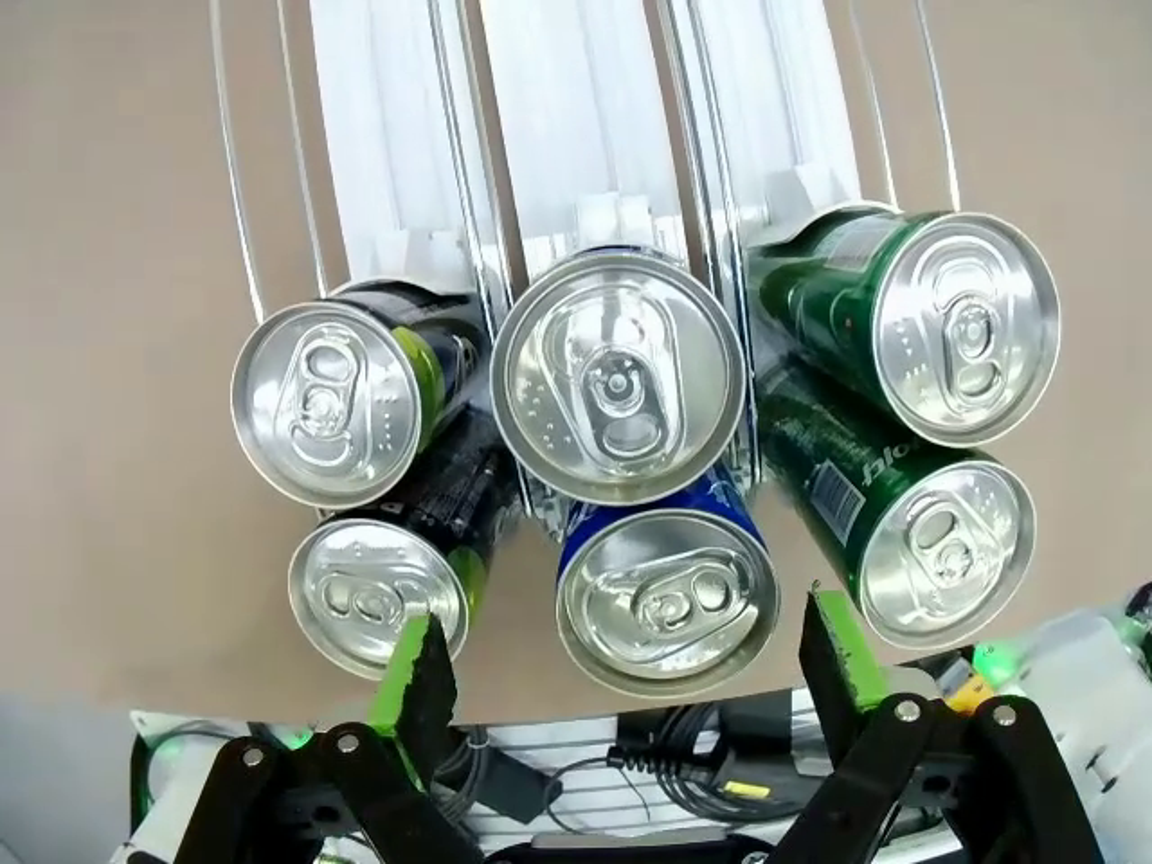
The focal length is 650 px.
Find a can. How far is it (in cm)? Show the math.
Location: (618, 369)
Opposite edges: (527, 469), (706, 290)
Apparent span = √((706 − 527)² + (469 − 290)²) = 253 px
Real span ≈ 5.1 cm
Depth = focal length × real span ÷ apparent span = 650 × 5.1 ÷ 253 = 13.1 cm
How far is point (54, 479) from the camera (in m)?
0.30
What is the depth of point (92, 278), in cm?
26.5
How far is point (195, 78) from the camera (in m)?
0.23
